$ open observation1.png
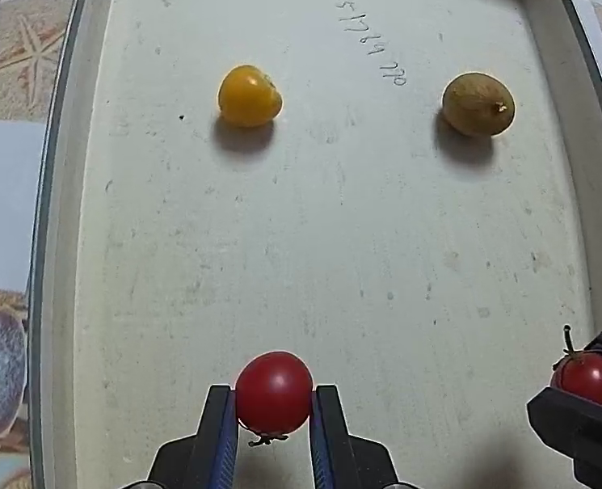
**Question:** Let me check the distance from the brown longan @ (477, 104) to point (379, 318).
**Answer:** roughly 8.8 centimeters

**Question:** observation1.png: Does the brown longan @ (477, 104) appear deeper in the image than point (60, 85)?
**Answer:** yes

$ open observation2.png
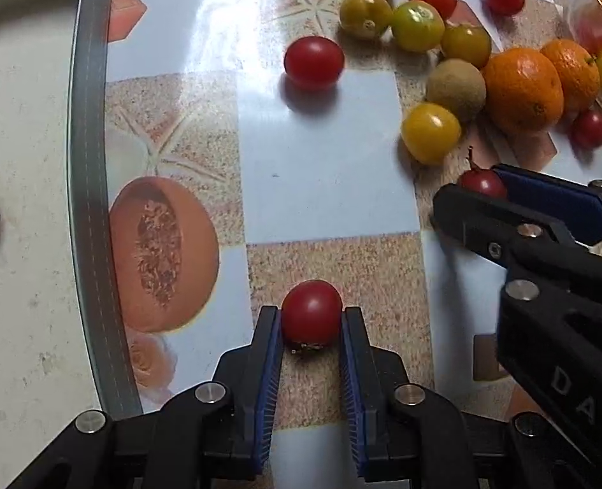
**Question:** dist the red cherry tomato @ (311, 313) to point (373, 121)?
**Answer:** roughly 7.8 centimeters

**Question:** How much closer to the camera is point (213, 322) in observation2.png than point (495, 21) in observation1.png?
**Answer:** 9.0 centimeters

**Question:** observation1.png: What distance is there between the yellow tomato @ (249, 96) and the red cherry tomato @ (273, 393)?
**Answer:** roughly 10.1 centimeters

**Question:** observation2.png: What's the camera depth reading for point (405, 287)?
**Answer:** roughly 14.1 centimeters

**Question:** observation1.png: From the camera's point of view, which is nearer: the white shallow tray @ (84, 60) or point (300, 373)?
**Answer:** point (300, 373)

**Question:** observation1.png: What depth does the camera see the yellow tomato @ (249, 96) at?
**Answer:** roughly 16.5 centimeters

